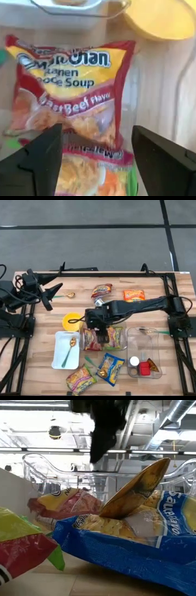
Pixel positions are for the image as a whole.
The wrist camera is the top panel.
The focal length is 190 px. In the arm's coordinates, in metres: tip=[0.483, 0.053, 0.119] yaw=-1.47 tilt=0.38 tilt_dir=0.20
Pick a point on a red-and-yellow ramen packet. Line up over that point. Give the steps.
Red-and-yellow ramen packet: pixel (69, 94)
Where the gripper would land: (95, 120)
Gap right in the picture ≈ -0.024 m
Gap up in the picture ≈ 0.025 m
Picture right, in the arm's axes = (cos(yaw), sin(yaw)) = (cos(-1.47), sin(-1.47)) = (0.101, -0.995)
Picture up, in the arm's axes = (-sin(yaw), cos(yaw)) = (0.995, 0.101)
Move = gap right × picture right + gap up × picture up = -0.024 × (0.101, -0.995) + 0.025 × (0.995, 0.101) = (0.022, 0.026) m
New position = tip + move = (0.483, 0.053) + (0.022, 0.026) = (0.505, 0.079) m
Length of the move = √(0.022² + 0.026²) = 0.034 m
Lined up to begin with (within 0.02 m)? 0.034 ≥ 0.02, so no
